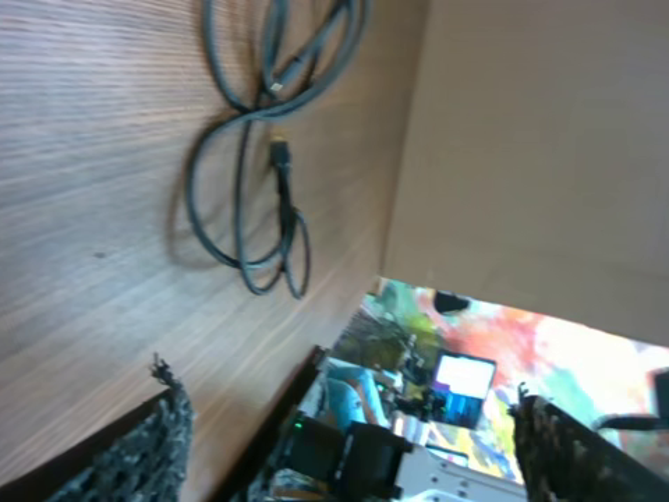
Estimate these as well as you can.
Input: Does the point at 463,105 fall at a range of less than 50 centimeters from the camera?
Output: No.
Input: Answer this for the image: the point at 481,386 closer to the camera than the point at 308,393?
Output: No.
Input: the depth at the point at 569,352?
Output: Its depth is about 248.9 centimeters.
